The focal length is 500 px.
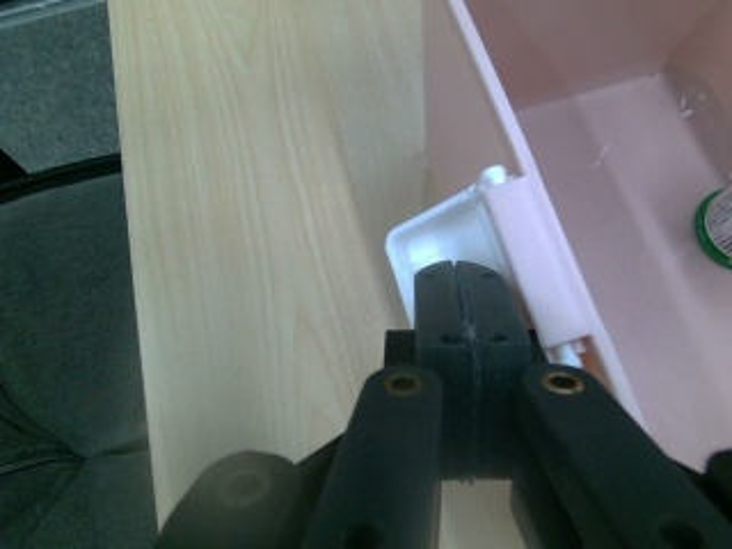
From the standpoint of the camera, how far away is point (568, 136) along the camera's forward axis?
0.763 feet

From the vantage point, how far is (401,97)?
251 millimetres

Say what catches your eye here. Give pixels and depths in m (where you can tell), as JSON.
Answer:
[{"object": "green ring", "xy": [703, 236]}, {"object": "small white plastic latch", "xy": [476, 234]}, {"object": "open pink plastic box", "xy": [614, 147], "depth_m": 0.227}]

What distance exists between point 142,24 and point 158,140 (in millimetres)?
76

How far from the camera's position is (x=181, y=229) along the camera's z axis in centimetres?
24.4

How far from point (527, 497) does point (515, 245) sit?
0.129ft

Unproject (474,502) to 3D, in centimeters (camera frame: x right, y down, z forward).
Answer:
(4.4, 9.1, 19.5)

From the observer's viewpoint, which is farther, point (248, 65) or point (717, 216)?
point (248, 65)

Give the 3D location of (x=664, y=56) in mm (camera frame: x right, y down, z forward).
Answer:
(144, -106, 227)

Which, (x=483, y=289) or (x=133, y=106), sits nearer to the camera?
(x=483, y=289)

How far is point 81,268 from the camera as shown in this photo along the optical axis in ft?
1.055

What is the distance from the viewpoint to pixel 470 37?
0.319ft

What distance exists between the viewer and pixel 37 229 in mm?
331

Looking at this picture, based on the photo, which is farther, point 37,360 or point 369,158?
point 37,360

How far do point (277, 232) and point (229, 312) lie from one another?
43 mm

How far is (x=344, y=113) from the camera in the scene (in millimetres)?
252

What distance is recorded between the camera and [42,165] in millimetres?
1074

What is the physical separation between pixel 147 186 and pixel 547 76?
19.9cm
